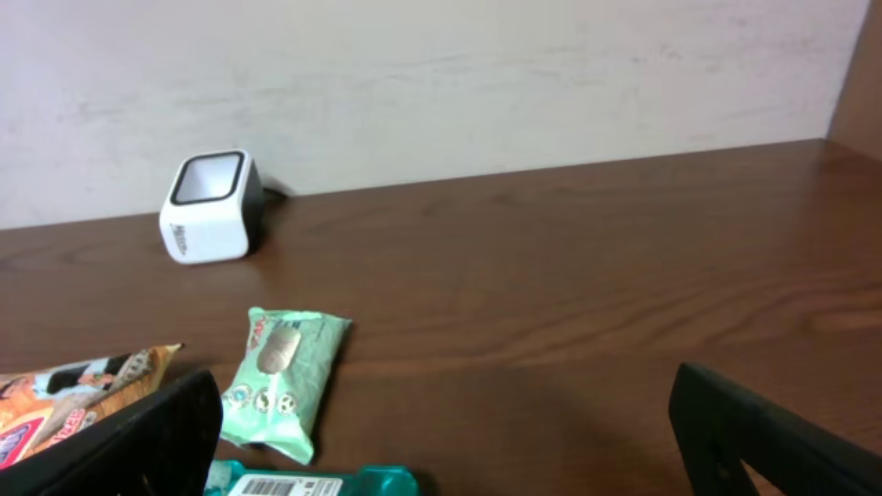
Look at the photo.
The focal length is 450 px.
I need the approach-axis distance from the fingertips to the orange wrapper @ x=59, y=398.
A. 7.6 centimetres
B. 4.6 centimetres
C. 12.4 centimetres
C
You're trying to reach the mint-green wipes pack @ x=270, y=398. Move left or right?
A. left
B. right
A
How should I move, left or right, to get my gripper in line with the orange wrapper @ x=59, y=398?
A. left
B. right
A
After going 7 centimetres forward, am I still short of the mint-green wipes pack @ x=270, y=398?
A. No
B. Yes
B
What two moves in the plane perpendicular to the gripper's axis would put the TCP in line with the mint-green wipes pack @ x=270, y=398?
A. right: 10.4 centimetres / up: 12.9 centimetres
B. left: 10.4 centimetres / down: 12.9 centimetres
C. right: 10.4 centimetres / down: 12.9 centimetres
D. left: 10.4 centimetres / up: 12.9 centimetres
B
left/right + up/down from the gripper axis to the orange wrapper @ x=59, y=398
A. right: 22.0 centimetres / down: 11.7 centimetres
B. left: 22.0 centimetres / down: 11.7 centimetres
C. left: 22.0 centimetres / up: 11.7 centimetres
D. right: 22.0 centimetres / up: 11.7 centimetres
B
